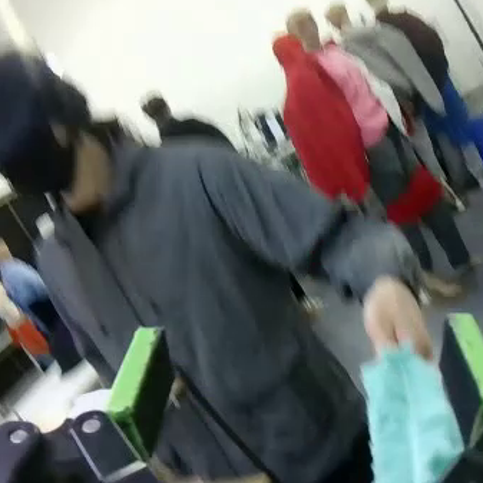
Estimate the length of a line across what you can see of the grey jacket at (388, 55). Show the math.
Actual size ≈ 72.5 cm
Edge pixels: (358, 28), (441, 102)
Size in pixels = √((441 - 358)² + (102 - 28)²) = 111 px
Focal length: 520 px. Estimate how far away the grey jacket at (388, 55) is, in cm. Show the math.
Depth = focal length · actual size / size in pixels = 520 · 72.5 / 111 = 339.6 cm
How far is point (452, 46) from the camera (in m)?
4.731
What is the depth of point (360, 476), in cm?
80.8
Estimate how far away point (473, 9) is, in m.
3.294
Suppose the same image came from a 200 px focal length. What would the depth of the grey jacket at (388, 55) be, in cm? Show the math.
Depth = focal length · actual size / size in pixels = 200 · 72.5 / 111 = 130.6 cm
